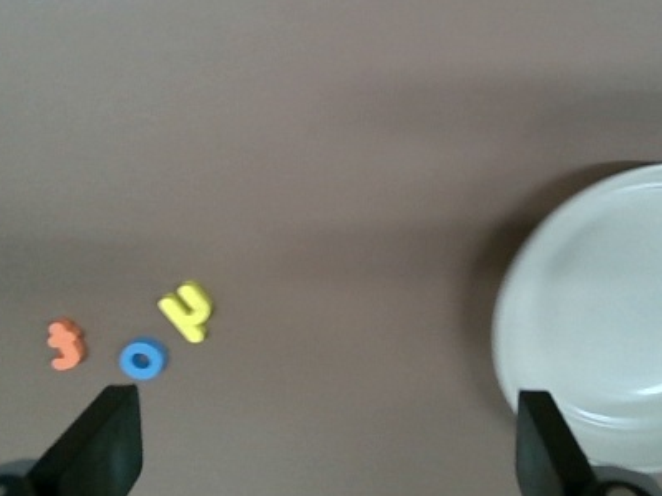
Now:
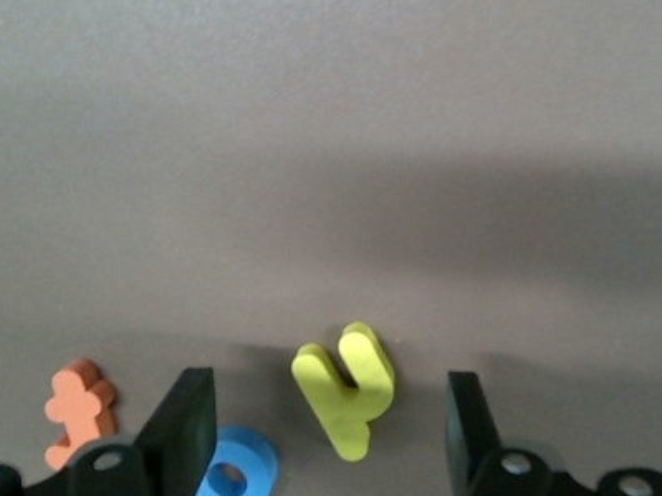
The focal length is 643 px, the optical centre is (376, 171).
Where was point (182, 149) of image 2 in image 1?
[91, 214]
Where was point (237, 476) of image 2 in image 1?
[145, 359]
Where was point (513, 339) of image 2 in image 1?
[260, 277]
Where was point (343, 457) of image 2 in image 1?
[192, 341]
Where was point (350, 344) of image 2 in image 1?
[184, 291]
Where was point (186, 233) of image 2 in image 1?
[100, 252]
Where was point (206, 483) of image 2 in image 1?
[131, 363]
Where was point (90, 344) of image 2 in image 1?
[62, 308]
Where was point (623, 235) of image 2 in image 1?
[298, 224]
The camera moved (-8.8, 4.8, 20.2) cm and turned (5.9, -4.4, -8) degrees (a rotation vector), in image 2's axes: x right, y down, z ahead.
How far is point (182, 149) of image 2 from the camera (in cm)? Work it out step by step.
In image 1: (91, 214)
Lens distortion: small
Without the rotation = (91, 214) rotated by (-5.9, 4.4, 8) degrees = (138, 243)
Parallax in y = 243 − 149 = 94 px
Pixels from centre = 243 − 171 = 72 px
Depth = (focal length × move down − pixels from centre × move ahead) / parallax = (643 × 4.8 − 72 × 20.2) / 94 = (3086.4 − 1454.4) / 94 = 1632 / 94 = 17.4 cm
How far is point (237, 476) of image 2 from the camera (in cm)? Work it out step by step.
In image 1: (145, 359)
Lens distortion: small
Without the rotation = (145, 359) rotated by (-5.9, 4.4, 8) degrees = (164, 396)
Parallax in y = 396 − 476 = -80 px
Pixels from centre = 396 − 171 = 225 px
Depth = (focal length × move down − pixels from centre × move ahead) / parallax = (643 × 4.8 − 225 × 20.2) / (-80) = (3086.4 − 4545) / (-80) = -1458.6 / (-80) = 18.2 cm
